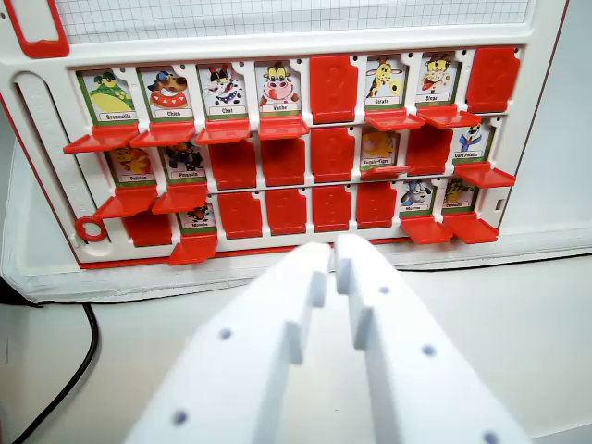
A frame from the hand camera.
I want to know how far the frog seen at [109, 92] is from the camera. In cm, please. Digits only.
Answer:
17.9
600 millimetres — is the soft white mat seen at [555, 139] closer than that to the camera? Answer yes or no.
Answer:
yes
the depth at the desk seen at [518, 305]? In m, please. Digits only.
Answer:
0.248
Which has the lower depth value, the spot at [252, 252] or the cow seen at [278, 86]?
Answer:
cow seen at [278, 86]
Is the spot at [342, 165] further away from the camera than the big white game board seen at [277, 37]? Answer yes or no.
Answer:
yes
